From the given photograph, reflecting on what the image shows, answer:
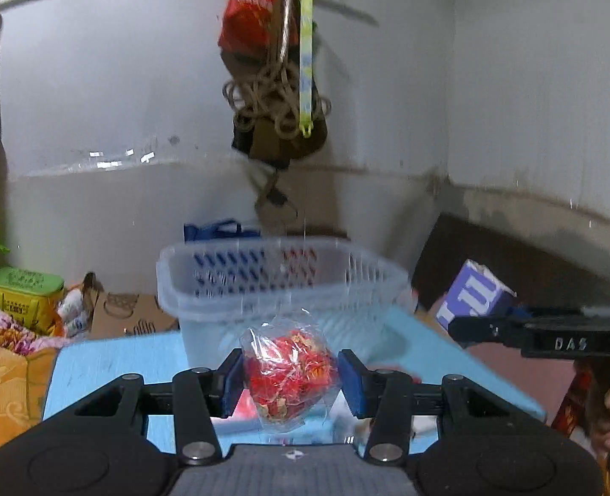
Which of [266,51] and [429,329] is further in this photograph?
[266,51]

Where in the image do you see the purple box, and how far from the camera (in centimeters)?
(475,295), 19.1 centimeters

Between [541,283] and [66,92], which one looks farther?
[541,283]

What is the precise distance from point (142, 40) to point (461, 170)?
4.563ft

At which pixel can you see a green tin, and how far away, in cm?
(27, 288), 68.6 cm

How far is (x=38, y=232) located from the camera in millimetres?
774

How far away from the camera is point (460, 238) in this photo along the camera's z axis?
126.0 cm

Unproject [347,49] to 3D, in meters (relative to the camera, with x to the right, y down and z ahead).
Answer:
(0.172, -0.779, 1.056)

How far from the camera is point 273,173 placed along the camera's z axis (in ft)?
3.477

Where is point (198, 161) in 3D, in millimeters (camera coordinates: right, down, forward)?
(-342, -289, 969)

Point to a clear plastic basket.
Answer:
[249,280]

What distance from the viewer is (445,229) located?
1.345 m

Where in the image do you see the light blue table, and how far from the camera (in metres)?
(96, 366), 0.312 metres

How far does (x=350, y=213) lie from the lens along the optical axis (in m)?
1.251

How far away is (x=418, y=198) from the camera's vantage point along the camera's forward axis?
54.02 inches

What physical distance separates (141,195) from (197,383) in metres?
0.984

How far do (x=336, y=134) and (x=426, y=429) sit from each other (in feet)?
3.495

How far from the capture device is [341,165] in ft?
3.870

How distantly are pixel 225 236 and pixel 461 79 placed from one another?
1.307 metres

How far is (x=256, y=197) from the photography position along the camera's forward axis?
108.4 centimetres

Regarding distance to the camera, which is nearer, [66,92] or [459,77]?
[66,92]
